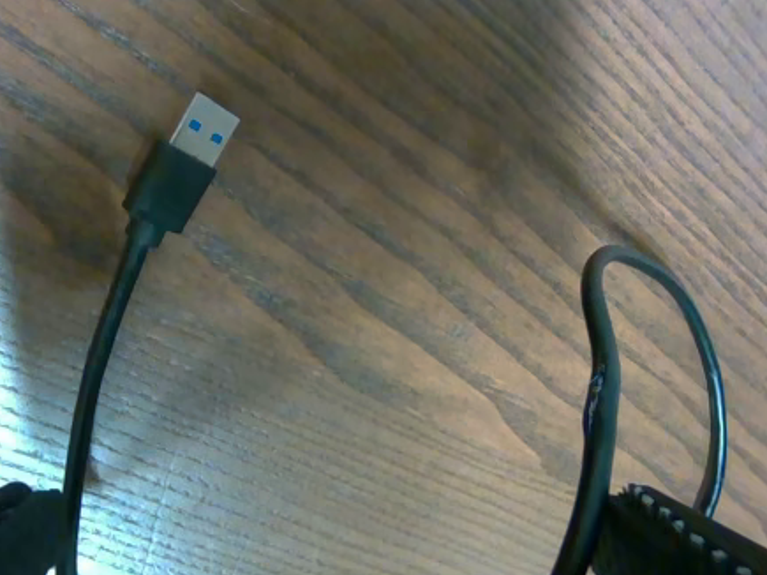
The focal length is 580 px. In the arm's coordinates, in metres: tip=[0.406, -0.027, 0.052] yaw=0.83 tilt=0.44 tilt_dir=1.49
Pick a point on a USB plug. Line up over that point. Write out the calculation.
USB plug: at (175, 177)
Going straight down, the gripper lands at: (245, 402)
Error right in the image ≈ -0.017 m
Error up in the image ≈ 0.057 m
Image right, in the arm's axes = (cos(yaw), sin(yaw)) = (cos(0.83), sin(0.83)) = (0.675, 0.738)
Image up, in the arm's axes = (-sin(yaw), cos(yaw)) = (-0.738, 0.675)
Move = error right * image right + error up * image up = -0.017 * (0.675, 0.738) + 0.057 * (-0.738, 0.675) = (-0.054, 0.026) m
New position = tip + move = (0.406, -0.027) + (-0.054, 0.026) = (0.352, -0.001) m
Length of the move = sqrt((-0.054)^2 + 0.026^2) = 0.060 m
Already lined up (within 0.02 m)? 0.060 >= 0.02, so no
